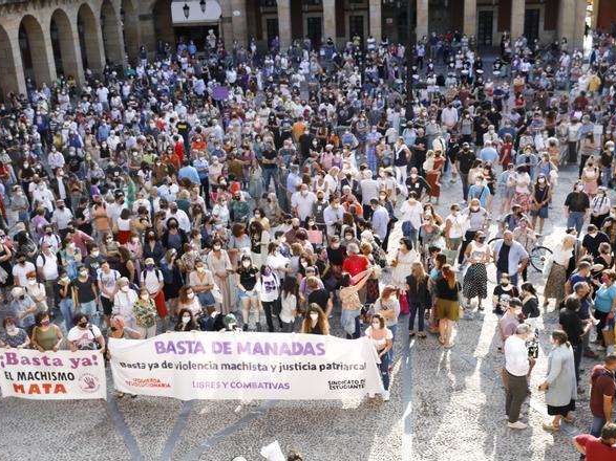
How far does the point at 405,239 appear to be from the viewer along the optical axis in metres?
12.2

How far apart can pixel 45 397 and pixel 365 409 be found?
452cm

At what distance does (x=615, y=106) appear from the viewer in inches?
943

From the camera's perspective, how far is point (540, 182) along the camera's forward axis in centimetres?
1503

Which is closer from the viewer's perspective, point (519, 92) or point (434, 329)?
point (434, 329)

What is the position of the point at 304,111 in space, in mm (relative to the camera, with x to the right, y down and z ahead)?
(-95, -3582, 23203)

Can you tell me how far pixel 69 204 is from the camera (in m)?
17.8

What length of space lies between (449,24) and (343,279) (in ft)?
108

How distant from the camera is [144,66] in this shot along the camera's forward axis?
33635 millimetres

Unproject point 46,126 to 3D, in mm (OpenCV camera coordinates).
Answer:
(-8409, -3360, 24766)

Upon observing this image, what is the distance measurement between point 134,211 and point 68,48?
22142 mm

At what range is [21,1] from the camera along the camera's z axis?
29996 mm

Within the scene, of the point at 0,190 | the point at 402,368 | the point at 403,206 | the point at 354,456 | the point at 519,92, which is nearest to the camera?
the point at 354,456

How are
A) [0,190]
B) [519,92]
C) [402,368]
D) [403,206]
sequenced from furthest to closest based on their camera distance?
1. [519,92]
2. [0,190]
3. [403,206]
4. [402,368]

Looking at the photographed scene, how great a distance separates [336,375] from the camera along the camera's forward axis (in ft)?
33.8

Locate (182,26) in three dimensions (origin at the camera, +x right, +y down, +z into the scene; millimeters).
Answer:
(-7044, -11417, 43105)

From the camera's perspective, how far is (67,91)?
31085mm

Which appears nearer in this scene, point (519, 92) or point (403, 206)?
point (403, 206)

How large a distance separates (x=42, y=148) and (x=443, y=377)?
1746 cm

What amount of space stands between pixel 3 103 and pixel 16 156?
12178 millimetres

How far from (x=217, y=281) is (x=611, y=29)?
32.0 metres

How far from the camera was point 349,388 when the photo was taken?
34.1 feet

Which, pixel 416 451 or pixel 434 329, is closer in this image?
pixel 416 451
